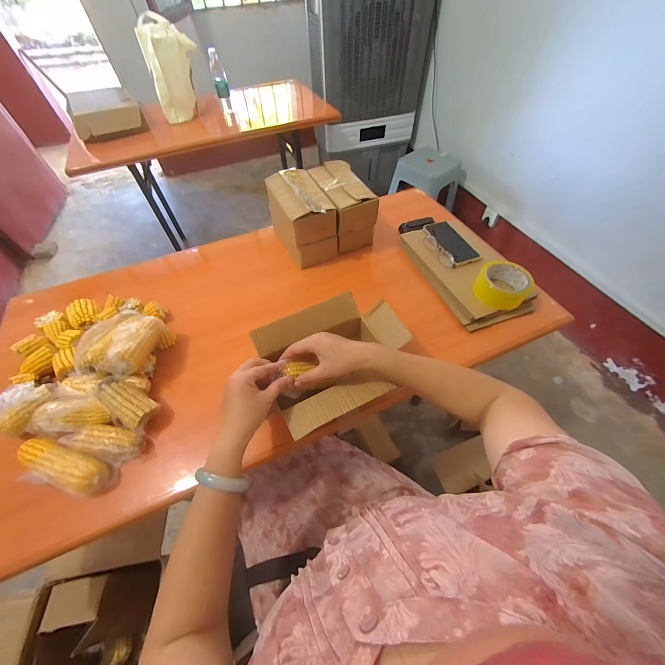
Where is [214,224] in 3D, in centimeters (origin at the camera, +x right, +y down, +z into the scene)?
(-91.4, -83.3, 217.8)

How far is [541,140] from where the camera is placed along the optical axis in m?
1.356

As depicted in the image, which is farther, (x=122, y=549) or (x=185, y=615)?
(x=122, y=549)

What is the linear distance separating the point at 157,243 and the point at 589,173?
7.950 ft

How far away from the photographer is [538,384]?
1.353 meters

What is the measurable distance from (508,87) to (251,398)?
1981mm

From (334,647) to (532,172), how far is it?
192.5cm

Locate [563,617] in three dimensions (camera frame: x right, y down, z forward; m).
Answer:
(0.123, 0.152, 0.151)

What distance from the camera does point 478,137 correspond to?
5.528ft

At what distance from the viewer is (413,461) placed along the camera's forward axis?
1162 mm

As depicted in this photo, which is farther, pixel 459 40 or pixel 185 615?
pixel 459 40

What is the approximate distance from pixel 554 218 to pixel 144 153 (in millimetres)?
2061

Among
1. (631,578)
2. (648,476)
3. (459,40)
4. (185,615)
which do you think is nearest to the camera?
(631,578)

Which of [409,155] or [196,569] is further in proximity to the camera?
[409,155]

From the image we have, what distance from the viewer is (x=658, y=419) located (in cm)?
124.5

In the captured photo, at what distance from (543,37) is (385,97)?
0.822 m

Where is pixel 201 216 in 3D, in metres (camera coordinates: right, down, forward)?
(-1.023, -0.906, 2.203)

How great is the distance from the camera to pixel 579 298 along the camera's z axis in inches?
56.03

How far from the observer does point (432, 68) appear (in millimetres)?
1728

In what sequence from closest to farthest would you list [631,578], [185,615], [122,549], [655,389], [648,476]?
1. [631,578]
2. [185,615]
3. [122,549]
4. [648,476]
5. [655,389]

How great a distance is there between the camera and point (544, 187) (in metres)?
1.417

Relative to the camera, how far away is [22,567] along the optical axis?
42.8cm

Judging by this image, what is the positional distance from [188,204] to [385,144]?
156.9 cm
